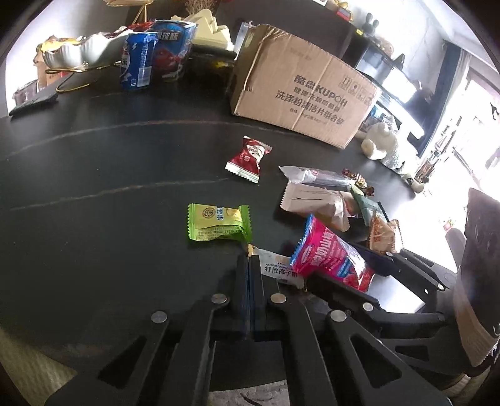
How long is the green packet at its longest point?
The overall length of the green packet works out to 4.7 centimeters.
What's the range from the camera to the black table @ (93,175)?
The black table appears at a camera distance of 13.0 centimeters.
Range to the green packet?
The distance between the lens and the green packet is 13.6 centimeters.
